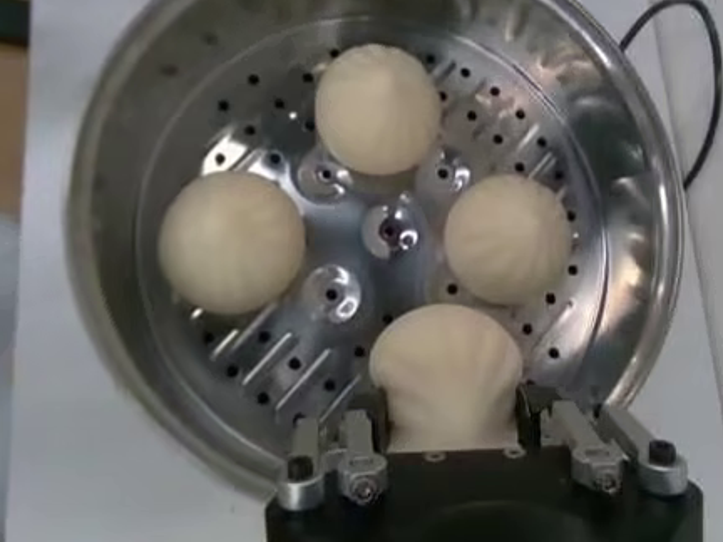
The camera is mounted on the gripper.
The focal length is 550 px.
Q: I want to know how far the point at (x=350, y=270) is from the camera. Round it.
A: around 13 in
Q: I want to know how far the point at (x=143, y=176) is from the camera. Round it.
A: around 13 in
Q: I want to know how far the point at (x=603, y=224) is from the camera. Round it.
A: around 13 in
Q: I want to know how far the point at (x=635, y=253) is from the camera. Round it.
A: around 12 in
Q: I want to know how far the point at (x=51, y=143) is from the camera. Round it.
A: around 19 in
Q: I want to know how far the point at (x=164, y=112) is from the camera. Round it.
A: around 13 in
